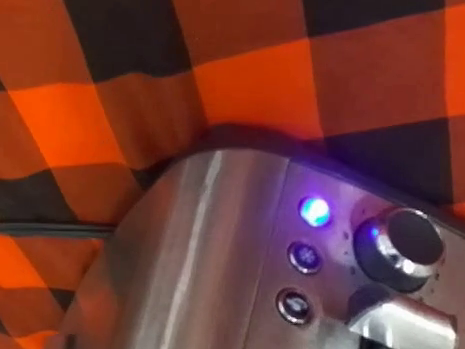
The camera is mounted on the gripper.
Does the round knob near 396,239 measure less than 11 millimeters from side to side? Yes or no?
no
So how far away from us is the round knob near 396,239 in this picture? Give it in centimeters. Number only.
21.1
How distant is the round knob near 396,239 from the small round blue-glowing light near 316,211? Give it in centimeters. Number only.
2.5
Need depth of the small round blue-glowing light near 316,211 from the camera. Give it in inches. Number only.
8.8
